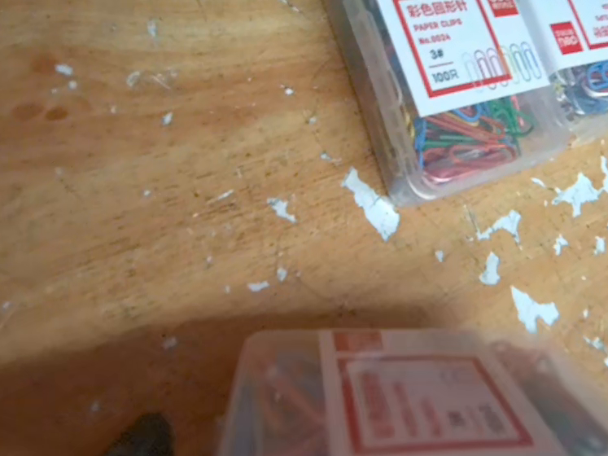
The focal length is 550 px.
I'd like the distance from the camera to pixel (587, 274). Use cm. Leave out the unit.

15.9

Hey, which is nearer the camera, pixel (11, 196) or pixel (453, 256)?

pixel (11, 196)

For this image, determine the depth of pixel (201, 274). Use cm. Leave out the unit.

13.1

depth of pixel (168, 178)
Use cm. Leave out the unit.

13.3

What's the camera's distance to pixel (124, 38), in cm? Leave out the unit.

13.7

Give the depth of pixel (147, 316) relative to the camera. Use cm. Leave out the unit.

12.7

